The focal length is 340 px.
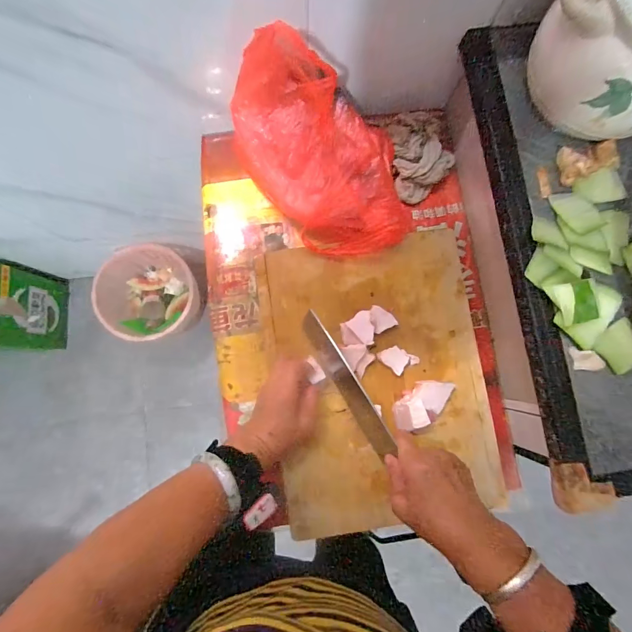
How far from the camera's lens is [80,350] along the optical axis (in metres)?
1.140

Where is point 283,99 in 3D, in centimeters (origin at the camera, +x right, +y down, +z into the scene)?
(-3.9, -25.5, 40.2)

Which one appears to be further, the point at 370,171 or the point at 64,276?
the point at 64,276

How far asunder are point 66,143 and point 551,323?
1199mm

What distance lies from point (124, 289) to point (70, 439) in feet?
1.771

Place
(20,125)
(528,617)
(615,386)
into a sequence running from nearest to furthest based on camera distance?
(528,617) < (615,386) < (20,125)

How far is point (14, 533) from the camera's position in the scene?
3.470 ft

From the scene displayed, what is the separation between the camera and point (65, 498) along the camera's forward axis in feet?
3.572

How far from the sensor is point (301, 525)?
1.493 ft

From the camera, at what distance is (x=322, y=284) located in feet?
1.612

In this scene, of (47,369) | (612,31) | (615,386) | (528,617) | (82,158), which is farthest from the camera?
(47,369)

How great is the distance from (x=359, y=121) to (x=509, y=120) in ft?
0.590

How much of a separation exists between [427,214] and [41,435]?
131.4cm

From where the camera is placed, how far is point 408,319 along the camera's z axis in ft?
1.615

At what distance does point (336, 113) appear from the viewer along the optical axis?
0.432 meters

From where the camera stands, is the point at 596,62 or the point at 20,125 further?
the point at 20,125

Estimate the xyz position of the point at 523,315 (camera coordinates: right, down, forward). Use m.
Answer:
(0.237, -0.001, 0.389)

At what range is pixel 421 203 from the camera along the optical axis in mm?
539

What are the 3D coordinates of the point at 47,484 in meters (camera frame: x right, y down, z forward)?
(-0.857, 0.538, 1.087)

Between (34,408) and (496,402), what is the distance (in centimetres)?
132.1

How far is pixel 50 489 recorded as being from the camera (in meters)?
1.087

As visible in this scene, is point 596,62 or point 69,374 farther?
point 69,374

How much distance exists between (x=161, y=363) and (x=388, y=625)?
1.034m
